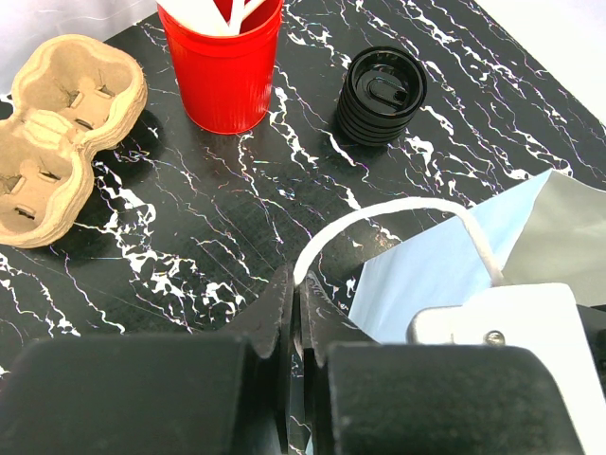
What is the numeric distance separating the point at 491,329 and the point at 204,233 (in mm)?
320

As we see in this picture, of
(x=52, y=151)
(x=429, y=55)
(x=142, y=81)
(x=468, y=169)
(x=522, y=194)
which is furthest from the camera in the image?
(x=429, y=55)

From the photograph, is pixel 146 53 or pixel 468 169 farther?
pixel 468 169

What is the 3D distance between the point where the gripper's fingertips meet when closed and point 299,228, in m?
0.28

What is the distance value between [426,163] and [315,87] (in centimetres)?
17.3

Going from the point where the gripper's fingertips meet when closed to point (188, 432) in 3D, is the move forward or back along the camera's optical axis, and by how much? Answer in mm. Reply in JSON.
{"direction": "back", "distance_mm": 112}

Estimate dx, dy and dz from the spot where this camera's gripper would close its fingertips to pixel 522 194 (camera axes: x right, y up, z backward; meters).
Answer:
(0.112, 0.038, -0.035)

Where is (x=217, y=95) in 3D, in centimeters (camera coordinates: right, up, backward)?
(-8.7, 13.6, -37.0)

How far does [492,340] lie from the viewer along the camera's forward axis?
0.15 metres

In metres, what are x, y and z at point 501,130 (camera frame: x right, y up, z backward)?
(0.274, 0.140, -0.510)

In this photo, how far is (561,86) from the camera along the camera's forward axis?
1.803ft

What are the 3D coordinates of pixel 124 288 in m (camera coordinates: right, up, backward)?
(-0.185, -0.059, -0.378)

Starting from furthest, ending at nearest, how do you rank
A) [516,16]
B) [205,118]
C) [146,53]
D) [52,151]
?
[516,16], [146,53], [205,118], [52,151]

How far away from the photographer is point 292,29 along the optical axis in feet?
1.62

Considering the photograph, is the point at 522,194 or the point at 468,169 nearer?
the point at 522,194

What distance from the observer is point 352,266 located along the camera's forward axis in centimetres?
42.5

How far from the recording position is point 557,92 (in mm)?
545

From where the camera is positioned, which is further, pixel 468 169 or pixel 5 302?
pixel 468 169

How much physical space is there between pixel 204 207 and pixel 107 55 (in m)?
0.18

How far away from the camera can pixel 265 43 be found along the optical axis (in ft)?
1.07

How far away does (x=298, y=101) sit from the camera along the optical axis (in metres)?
0.47

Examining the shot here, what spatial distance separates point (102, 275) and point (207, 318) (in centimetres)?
11.7

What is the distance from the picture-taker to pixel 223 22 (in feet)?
1.16

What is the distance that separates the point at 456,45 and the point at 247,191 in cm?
38.1

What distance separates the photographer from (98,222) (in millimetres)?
389

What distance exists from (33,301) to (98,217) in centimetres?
10.1

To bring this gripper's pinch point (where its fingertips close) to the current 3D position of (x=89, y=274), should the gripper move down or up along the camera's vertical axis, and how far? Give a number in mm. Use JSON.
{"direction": "down", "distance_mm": 25}
